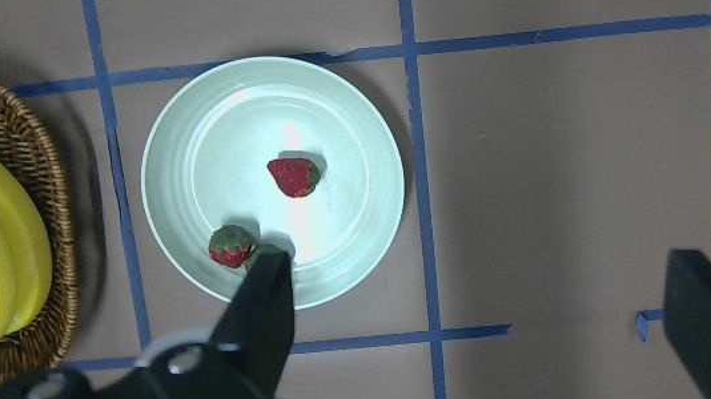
depth of the red strawberry seen at x=296, y=177
No need to be exact.
Answer: 46 centimetres
Let's figure out how wide the red strawberry seen at x=296, y=177 is. No need to be exact.
Answer: 3 centimetres
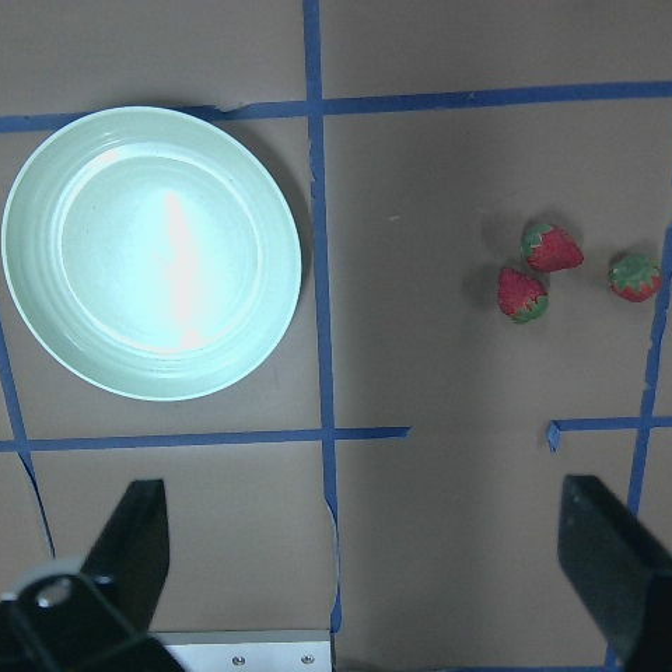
depth of the red strawberry seen at x=522, y=300
No need to be exact.
Answer: 43 centimetres
